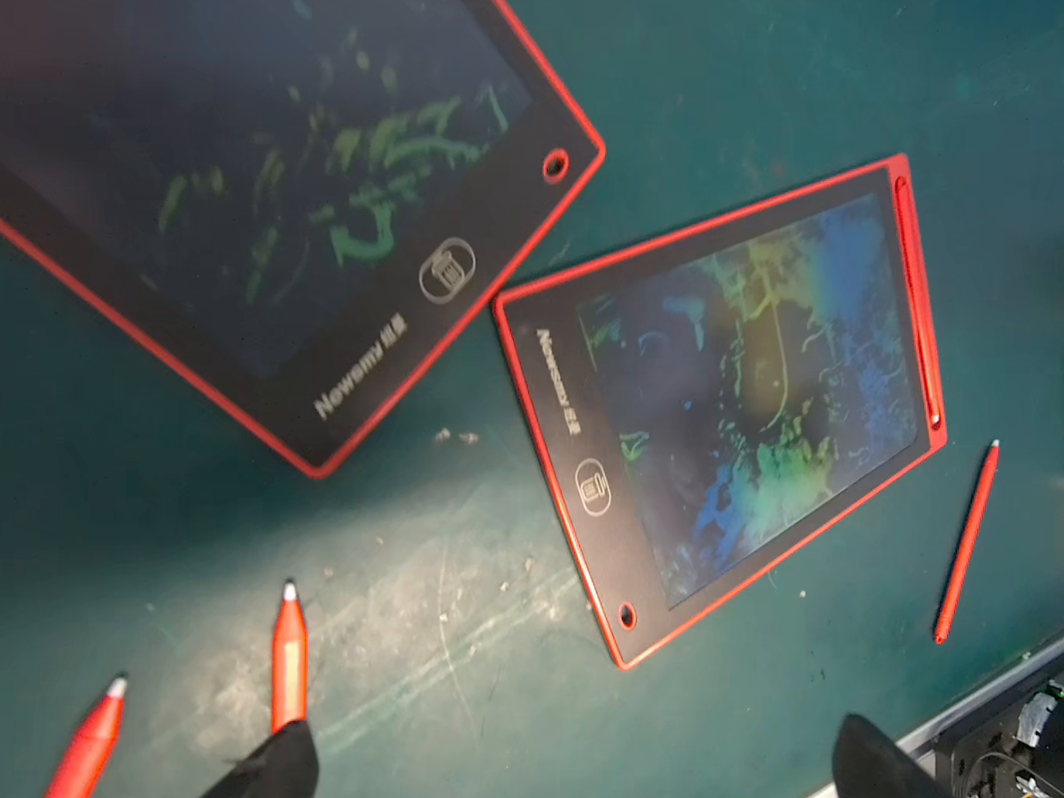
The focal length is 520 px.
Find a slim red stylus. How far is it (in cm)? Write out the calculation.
Position in the image: (989, 464)
Edges: (939, 643), (997, 440)
Size in pixels = sqrt((997 - 939)**2 + (643 - 440)**2) = 211 px
True size ~ 11.5 cm
Distance = focal length * true size / size in pixels = 520 * 11.5 / 211 = 28.3 cm
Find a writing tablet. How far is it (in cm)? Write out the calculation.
Position in the image: (726, 364)
Edges: (694, 225), (805, 543)
Size in pixels = sqrt((805 - 694)**2 + (543 - 225)**2) = 337 px
True size ~ 14.6 cm
Distance = focal length * true size / size in pixels = 520 * 14.6 / 337 = 22.5 cm
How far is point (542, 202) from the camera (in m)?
0.178
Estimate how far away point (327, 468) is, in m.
0.157
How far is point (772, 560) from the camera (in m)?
0.240
